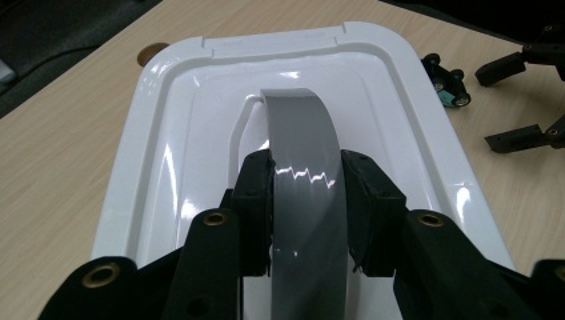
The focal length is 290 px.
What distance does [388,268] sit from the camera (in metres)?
0.082

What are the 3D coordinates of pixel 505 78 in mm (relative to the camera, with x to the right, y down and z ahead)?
(239, -88, 307)

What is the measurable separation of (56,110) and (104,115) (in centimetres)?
6.7

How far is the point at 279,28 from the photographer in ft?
1.301

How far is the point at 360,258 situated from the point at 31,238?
1.059 feet

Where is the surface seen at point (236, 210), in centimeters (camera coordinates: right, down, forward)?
(-1.2, 1.3, 7.7)

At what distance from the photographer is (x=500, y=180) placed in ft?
0.883

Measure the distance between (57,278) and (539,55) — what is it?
487 mm

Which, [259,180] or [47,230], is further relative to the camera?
[47,230]

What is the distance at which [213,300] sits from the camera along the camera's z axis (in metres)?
0.049

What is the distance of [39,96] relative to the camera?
0.364 m

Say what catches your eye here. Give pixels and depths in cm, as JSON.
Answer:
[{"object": "grey arched handle", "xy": [303, 166], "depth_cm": 10.1}]

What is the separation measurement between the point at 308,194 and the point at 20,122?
41.3cm

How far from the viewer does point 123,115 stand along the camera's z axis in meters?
0.338

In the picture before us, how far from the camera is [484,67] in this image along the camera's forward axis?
0.311m

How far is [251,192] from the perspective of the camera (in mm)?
79

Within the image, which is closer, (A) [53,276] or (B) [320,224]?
(B) [320,224]

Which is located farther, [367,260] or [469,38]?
[469,38]
